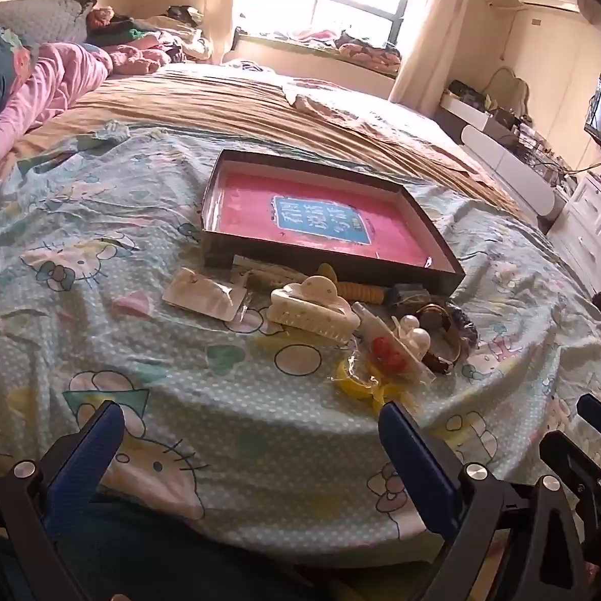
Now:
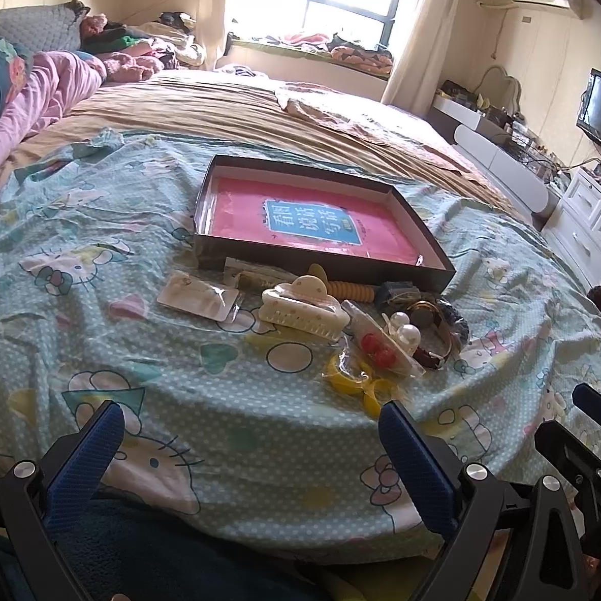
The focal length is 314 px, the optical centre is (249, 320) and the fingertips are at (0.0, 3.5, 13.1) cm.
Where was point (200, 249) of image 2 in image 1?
[208, 246]
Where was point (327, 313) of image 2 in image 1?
[337, 315]
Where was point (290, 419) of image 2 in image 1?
[299, 424]
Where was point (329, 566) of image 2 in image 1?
[333, 570]
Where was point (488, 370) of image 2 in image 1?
[496, 376]
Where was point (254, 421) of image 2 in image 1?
[262, 426]
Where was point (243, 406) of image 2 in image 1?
[251, 410]
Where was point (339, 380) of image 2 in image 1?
[349, 385]
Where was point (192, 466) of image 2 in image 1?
[197, 470]
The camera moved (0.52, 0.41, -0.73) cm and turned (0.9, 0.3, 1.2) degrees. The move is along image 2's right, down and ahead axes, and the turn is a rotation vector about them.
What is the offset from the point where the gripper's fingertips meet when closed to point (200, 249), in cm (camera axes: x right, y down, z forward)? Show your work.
In image 1: (208, 246)
Lens distortion: small
Without the rotation = (208, 246) rotated by (-0.9, -0.3, -1.2) degrees = (205, 252)
Parallax in x = 205 − 200 = 5 px, too small to triangulate
Depth by eye ≈ 28.9 cm
Right of the camera ≈ -4.6 cm
Down from the camera ≈ -6.7 cm
Offset = (right, down, depth) − fingertips = (-4.6, -6.7, 28.9) − (0.0, 3.5, 13.1) = (-4.6, -10.2, 15.8) cm
Would the fingertips close on that exact spot? no
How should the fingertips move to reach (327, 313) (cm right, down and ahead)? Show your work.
In image 1: (337, 315)
Lens distortion: small
Without the rotation = (337, 315) rotated by (-0.9, -0.3, -1.2) degrees = (335, 318)
Parallax in x = 335 − 327 = 8 px, too small to triangulate
Depth by eye ≈ 25.1 cm
Right of the camera ≈ 6.4 cm
Down from the camera ≈ -0.5 cm
Offset = (right, down, depth) − fingertips = (6.4, -0.5, 25.1) − (0.0, 3.5, 13.1) = (6.4, -4.0, 12.0) cm
Would the fingertips close on that exact spot? no
